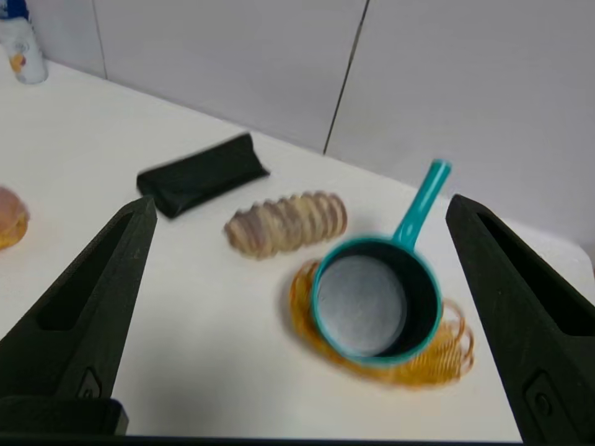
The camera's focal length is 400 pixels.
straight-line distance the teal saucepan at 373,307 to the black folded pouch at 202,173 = 274mm
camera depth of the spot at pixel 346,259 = 407mm
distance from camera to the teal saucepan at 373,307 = 396mm
